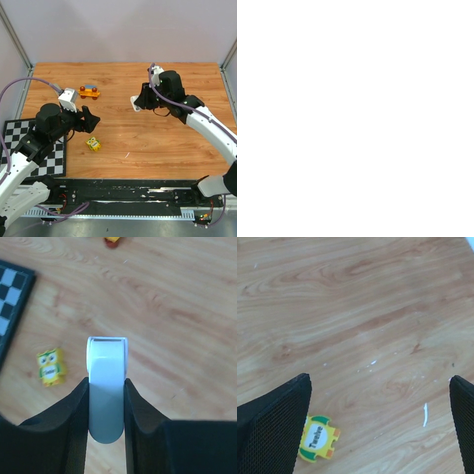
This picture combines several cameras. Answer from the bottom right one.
Query: How much distance separates the camera from the surface at <367, 458>? Give it in millimetres.
Result: 377 mm
Query: What is the depth value of the surface at <393, 392>? Give it in millimetres.
Result: 412 mm
Query: What distance separates the surface at <378, 409> from the camera? Give it in millimetres.
Result: 400 mm
Query: Guess how far the surface at <396, 395> is from the lens. Give it in millimetres.
Result: 412 mm
Query: Between the surface at <261, 423> and the surface at <405, 438>, what's closest to the camera?
Result: the surface at <261, 423>
Query: At what distance from the camera does the surface at <331, 309> appear? Give it in millimetres.
Result: 427 mm
Query: I'd like to know the distance between the surface at <367, 458> and the surface at <261, 423>. Give it in millimetres.
Result: 309 mm
